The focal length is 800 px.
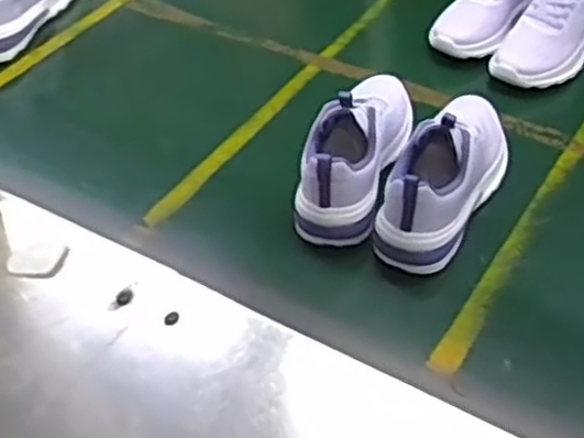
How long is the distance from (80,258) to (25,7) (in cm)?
44.3

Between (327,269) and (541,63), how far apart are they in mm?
381

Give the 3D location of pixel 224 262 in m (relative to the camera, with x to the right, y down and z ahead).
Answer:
(-0.065, 0.043, 0.810)

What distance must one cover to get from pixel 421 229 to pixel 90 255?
1.062 ft

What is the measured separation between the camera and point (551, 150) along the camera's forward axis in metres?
0.87

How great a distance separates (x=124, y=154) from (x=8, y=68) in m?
0.25

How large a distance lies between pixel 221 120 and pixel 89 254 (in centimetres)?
25.2

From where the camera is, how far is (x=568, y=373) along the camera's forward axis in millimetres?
680

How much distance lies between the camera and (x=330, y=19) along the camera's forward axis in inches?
58.03

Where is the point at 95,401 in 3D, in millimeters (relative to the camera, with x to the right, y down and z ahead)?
(-161, 151, 689)

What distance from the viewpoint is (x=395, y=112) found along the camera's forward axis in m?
0.87

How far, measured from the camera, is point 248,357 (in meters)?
0.69

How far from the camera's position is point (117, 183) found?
91.6cm

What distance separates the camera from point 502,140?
862 mm

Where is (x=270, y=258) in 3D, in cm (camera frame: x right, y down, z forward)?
(-2.0, 3.9, 80.9)

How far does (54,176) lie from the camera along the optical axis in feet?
3.06

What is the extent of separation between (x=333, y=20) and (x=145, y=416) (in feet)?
3.21

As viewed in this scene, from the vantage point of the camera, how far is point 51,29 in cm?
114.0
